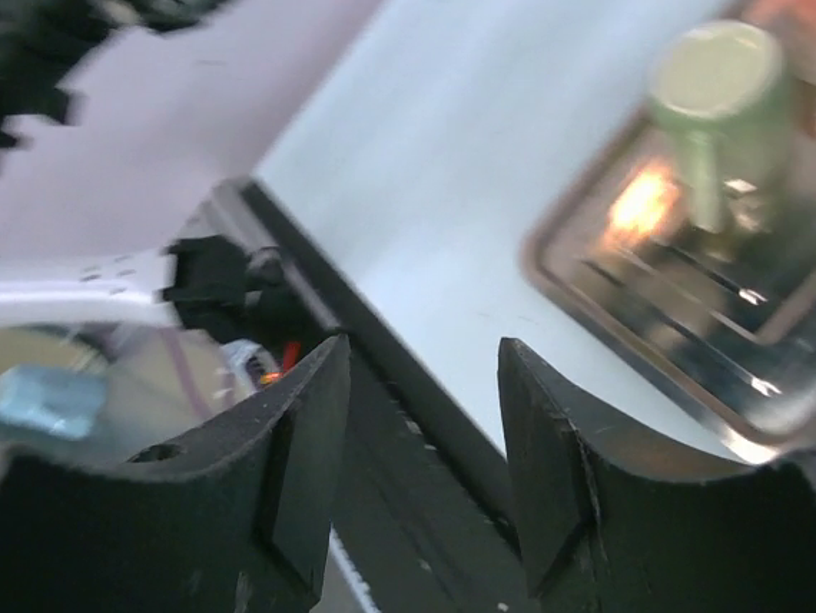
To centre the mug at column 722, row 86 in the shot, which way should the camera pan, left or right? right
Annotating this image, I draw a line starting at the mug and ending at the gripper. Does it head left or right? left
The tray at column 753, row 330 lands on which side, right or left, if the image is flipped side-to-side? left
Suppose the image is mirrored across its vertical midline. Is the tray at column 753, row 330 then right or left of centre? left
